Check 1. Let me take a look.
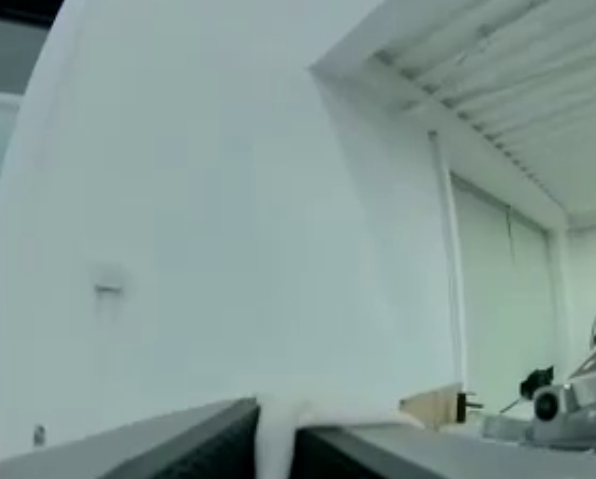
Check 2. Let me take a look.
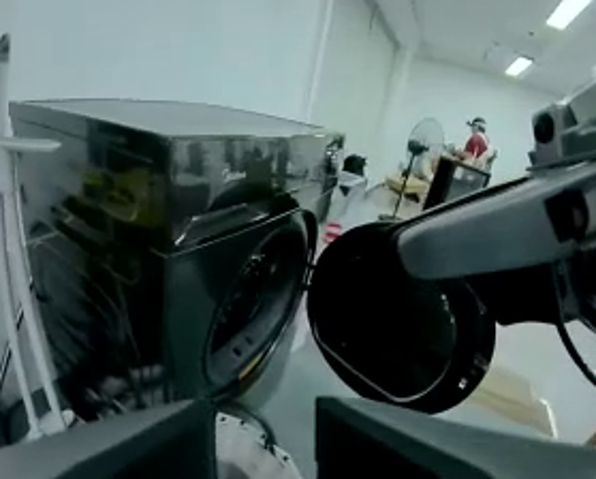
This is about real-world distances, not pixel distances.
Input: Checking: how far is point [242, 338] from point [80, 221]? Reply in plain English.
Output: Roughly 48 centimetres.
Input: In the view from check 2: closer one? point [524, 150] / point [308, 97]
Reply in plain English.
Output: Point [308, 97], it seems.
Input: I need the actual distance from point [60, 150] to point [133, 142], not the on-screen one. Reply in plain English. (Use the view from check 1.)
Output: 24 centimetres
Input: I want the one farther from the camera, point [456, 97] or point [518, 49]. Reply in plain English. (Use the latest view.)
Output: Point [456, 97], it's more distant.
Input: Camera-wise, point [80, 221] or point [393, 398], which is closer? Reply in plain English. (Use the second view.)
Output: The closer one is point [80, 221].
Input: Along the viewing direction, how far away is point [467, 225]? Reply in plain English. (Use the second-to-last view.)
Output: That's 255 centimetres.
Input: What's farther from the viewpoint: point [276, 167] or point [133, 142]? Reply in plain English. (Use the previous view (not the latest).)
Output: Point [276, 167].
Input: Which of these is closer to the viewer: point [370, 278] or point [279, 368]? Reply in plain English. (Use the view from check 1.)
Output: Point [279, 368] is nearer.
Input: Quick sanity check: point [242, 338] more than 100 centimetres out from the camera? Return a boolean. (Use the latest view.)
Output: False
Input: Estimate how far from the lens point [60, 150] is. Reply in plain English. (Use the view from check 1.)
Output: 82 centimetres, roughly.
